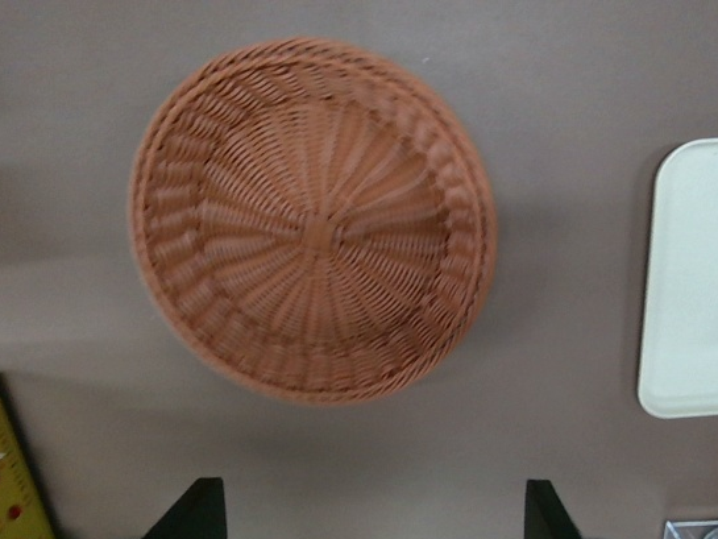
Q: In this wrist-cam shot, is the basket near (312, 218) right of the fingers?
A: no
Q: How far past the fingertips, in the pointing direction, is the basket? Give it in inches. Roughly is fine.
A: 12 inches
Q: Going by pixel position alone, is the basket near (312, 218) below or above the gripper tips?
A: above
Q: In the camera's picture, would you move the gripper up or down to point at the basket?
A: up
